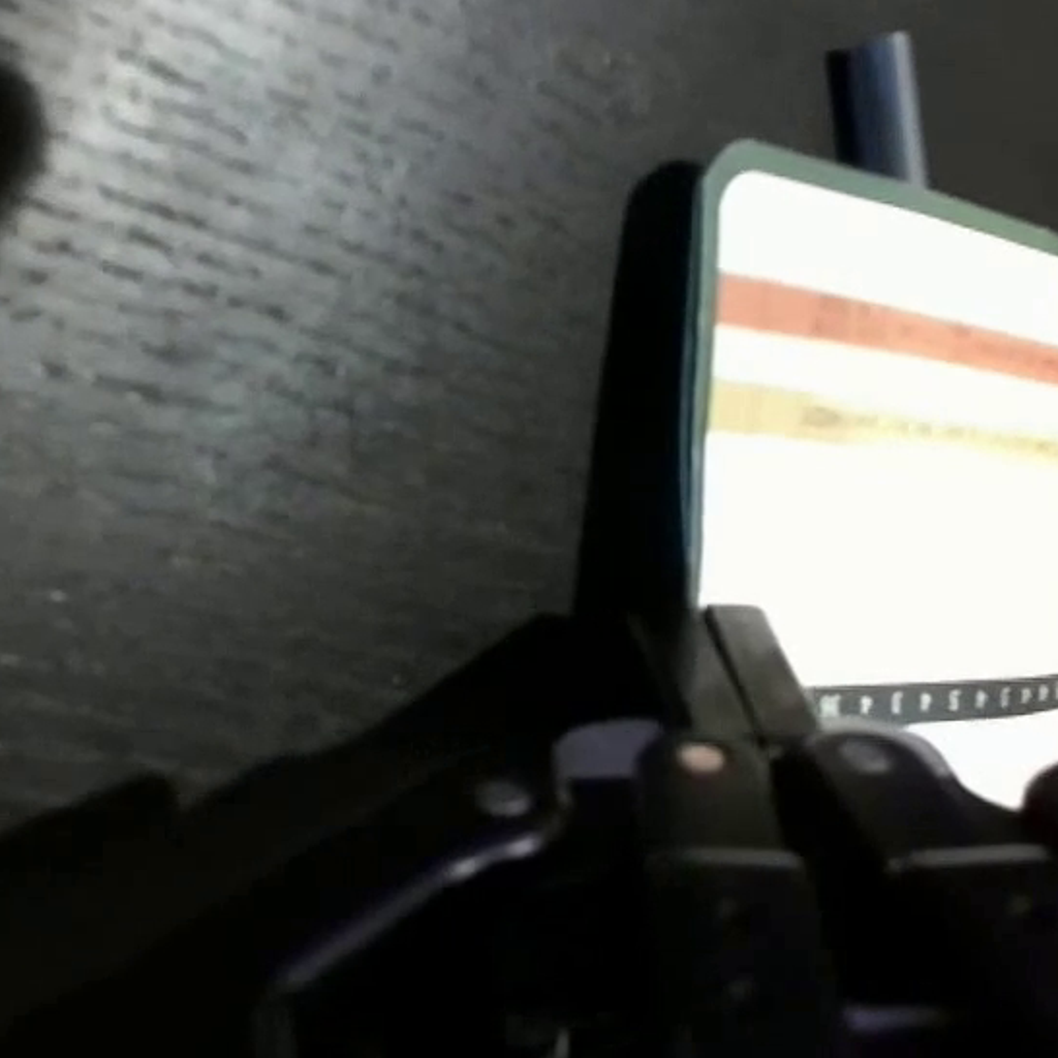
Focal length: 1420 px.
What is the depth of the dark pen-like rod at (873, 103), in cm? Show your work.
Actual size: about 1.8 cm
Edges: (866, 38), (882, 175)
Size in pixels = sqrt((882 - 866)^2 + (175 - 38)^2) = 138 px
Distance from the camera = focal length * actual size / size in pixels = 1420 * 1.8 / 138 = 18.5 cm
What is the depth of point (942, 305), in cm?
19.8
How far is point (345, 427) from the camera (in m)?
0.156
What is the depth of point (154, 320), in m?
0.142
